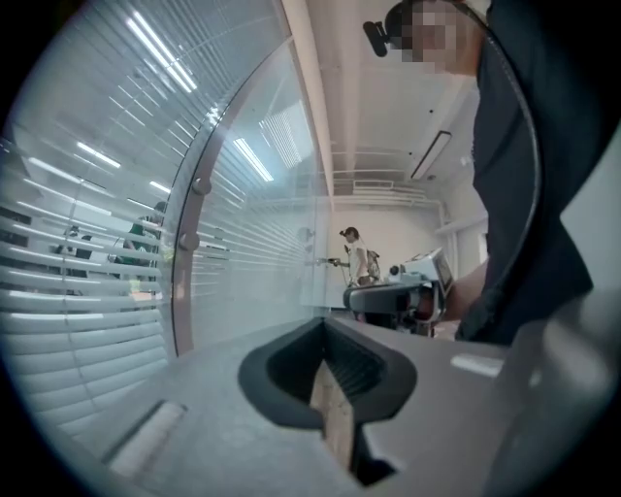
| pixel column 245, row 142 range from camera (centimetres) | 32.7 |
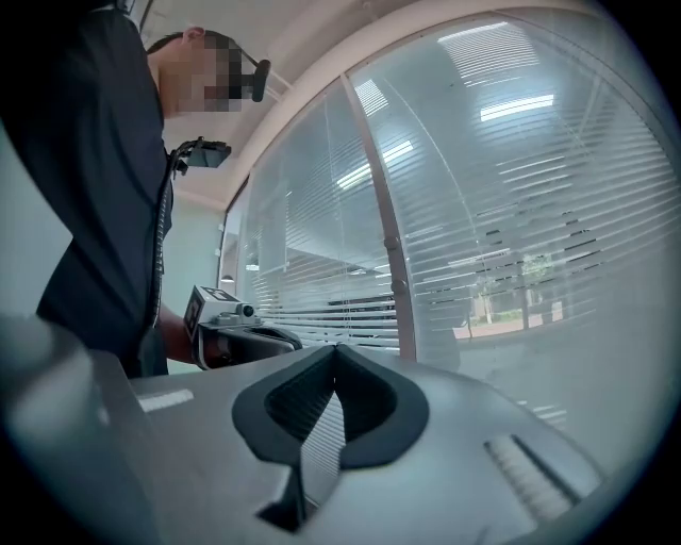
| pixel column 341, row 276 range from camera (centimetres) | 45.6 |
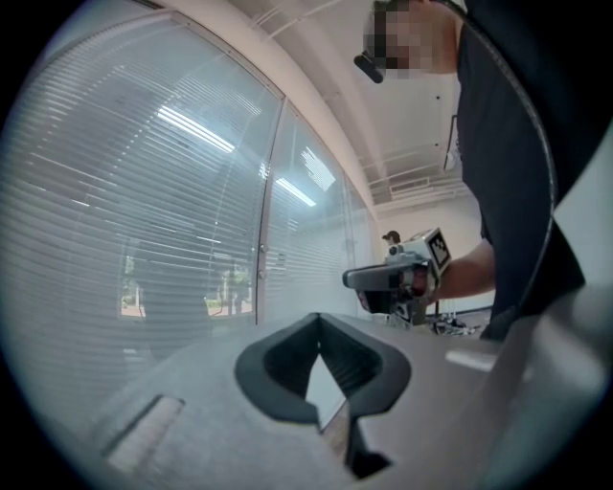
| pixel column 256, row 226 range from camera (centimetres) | 52.0 |
